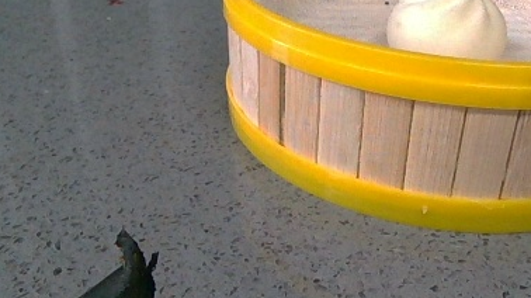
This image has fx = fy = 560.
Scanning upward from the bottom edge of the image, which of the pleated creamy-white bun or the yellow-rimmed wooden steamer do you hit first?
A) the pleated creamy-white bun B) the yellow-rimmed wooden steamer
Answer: B) the yellow-rimmed wooden steamer
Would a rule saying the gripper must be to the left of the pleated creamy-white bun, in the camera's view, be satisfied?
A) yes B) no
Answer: A) yes
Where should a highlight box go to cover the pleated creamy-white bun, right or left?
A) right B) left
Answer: A) right
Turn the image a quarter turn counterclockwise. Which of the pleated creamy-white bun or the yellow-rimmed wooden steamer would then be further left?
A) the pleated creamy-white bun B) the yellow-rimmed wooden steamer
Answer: A) the pleated creamy-white bun
